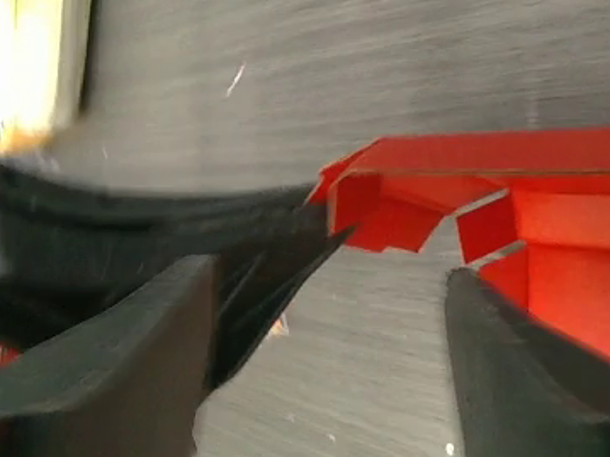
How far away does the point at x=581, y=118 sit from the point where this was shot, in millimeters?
242 mm
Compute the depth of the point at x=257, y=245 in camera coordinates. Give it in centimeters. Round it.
22 cm
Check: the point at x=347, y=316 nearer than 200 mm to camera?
no
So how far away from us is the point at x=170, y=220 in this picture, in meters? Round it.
0.21 m
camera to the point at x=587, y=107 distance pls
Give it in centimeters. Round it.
24 cm
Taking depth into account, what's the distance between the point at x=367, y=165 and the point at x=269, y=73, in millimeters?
195 mm
